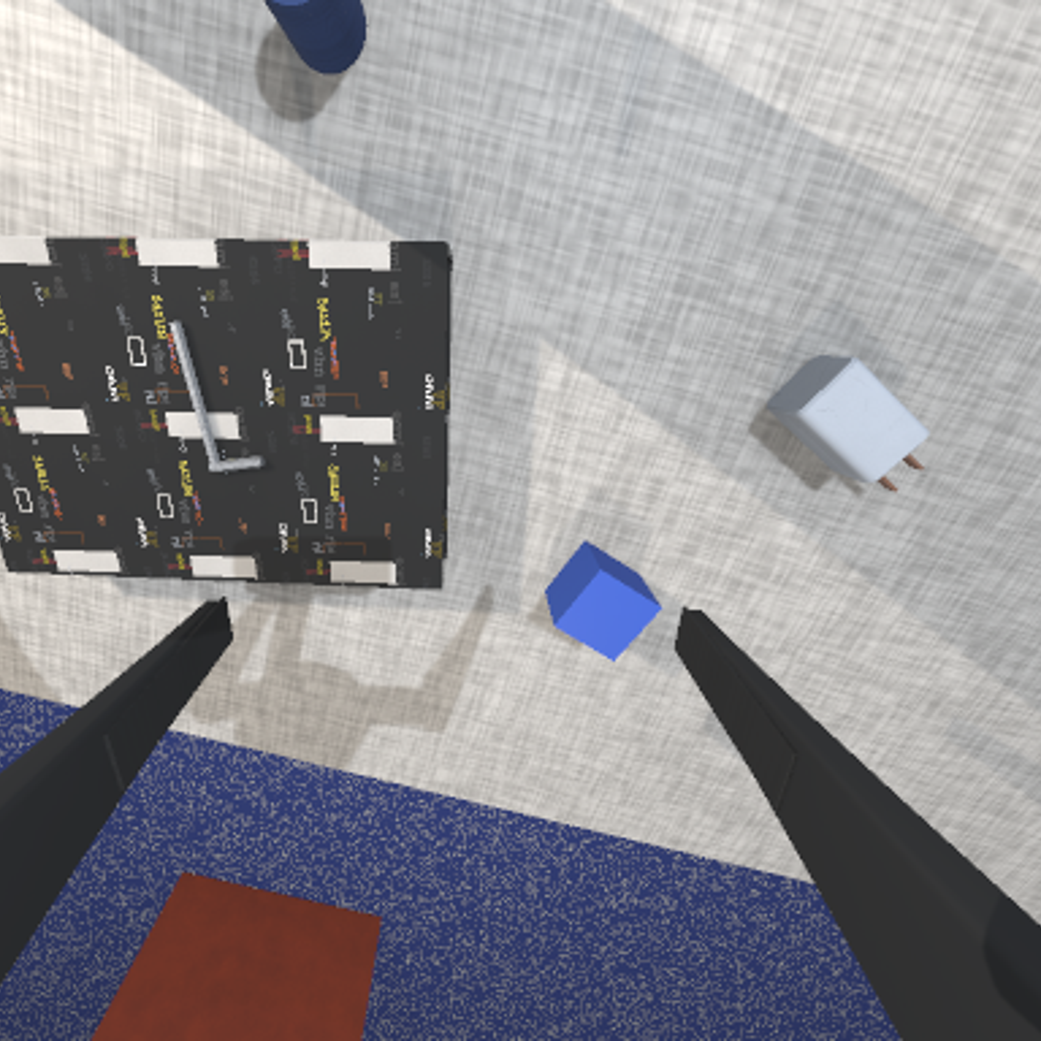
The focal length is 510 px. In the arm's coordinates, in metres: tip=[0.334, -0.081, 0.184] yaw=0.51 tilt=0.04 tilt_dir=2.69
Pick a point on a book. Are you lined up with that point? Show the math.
Book: pixel (269, 383)
Where the gripper would land: (465, 467)
Gap right in the picture: about -0.079 m
Gap up in the picture: about 0.042 m
Picture right, in the arm's axes = (cos(yaw), sin(yaw)) = (cos(0.51), sin(0.51)) = (0.873, 0.488)
Picture up, in the arm's axes = (-sin(yaw), cos(yaw)) = (-0.488, 0.873)
Move = gap right * picture right + gap up * picture up = -0.079 * (0.873, 0.488) + 0.042 * (-0.488, 0.873) = (-0.089, -0.002) m
Goal = tip + move = (0.334, -0.081) + (-0.089, -0.002) = (0.245, -0.083) m
Length of the move = sqrt((-0.089)^2 + (-0.002)^2) = 0.089 m
Lined up (within 0.02 m)? 0.089 >= 0.02, so no
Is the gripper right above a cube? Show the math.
Cube: pixel (600, 600)
Where the gripper would land: (465, 467)
Gap right in the picture: about 0.064 m
Gap up in the picture: about -0.052 m
Picture right, in the arm's axes = (cos(yaw), sin(yaw)) = (cos(0.51), sin(0.51)) = (0.873, 0.488)
Picture up, in the arm's axes = (-sin(yaw), cos(yaw)) = (-0.488, 0.873)
Move = gap right * picture right + gap up * picture up = 0.064 * (0.873, 0.488) + (-0.052) * (-0.488, 0.873) = (0.081, -0.014) m
Goal = tip + move = (0.334, -0.081) + (0.081, -0.014) = (0.415, -0.095) m
Length of the move = sqrt(0.081^2 + (-0.014)^2) = 0.082 m
Lined up (within 0.02 m)? 0.082 >= 0.02, so no
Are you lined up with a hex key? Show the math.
Hex key: pixel (201, 410)
Where the gripper would land: (465, 467)
Gap right in the picture: about -0.107 m
Gap up in the picture: about 0.031 m
Picture right, in the arm's axes = (cos(yaw), sin(yaw)) = (cos(0.51), sin(0.51)) = (0.873, 0.488)
Picture up, in the arm's axes = (-sin(yaw), cos(yaw)) = (-0.488, 0.873)
Move = gap right * picture right + gap up * picture up = -0.107 * (0.873, 0.488) + 0.031 * (-0.488, 0.873) = (-0.109, -0.025) m
Goal = tip + move = (0.334, -0.081) + (-0.109, -0.025) = (0.225, -0.106) m
Length of the move = sqrt((-0.109)^2 + (-0.025)^2) = 0.112 m
Lined up (within 0.02 m)? 0.112 >= 0.02, so no
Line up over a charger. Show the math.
Charger: pixel (849, 418)
Where the gripper would land: (465, 467)
Gap right in the picture: about 0.155 m
Gap up in the picture: about 0.030 m
Picture right, in the arm's axes = (cos(yaw), sin(yaw)) = (cos(0.51), sin(0.51)) = (0.873, 0.488)
Picture up, in the arm's axes = (-sin(yaw), cos(yaw)) = (-0.488, 0.873)
Move = gap right * picture right + gap up * picture up = 0.155 * (0.873, 0.488) + 0.030 * (-0.488, 0.873) = (0.121, 0.102) m
Goal = tip + move = (0.334, -0.081) + (0.121, 0.102) = (0.455, 0.021) m
Length of the move = sqrt(0.121^2 + 0.102^2) = 0.158 m
Lined up before moving (within 0.02 m)? 0.158 >= 0.02, so no
